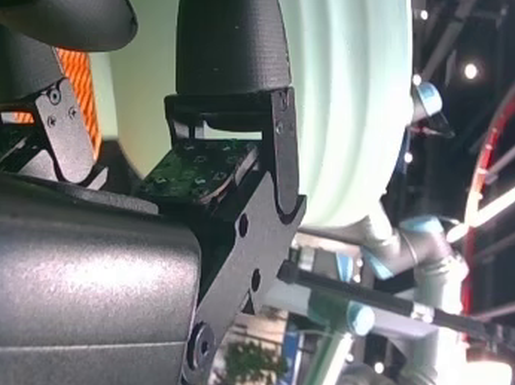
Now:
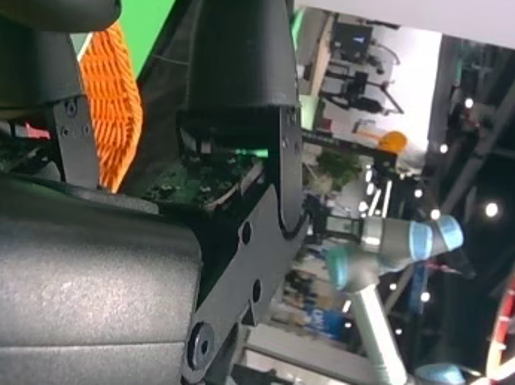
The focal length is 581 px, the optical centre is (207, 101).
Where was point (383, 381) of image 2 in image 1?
[370, 236]
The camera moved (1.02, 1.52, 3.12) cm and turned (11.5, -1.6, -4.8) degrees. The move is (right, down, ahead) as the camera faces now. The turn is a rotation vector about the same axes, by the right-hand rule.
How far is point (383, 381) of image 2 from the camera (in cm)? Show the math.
Same point in image 1: (370, 236)
Lens distortion: small
Corrected for the turn = (370, 236) rotated by (-11.5, 1.6, 4.8) degrees = (382, 384)
Disparity in y = 384 - 381 = 3 px, too small to triangulate
Estimated depth ~ 146.2 cm
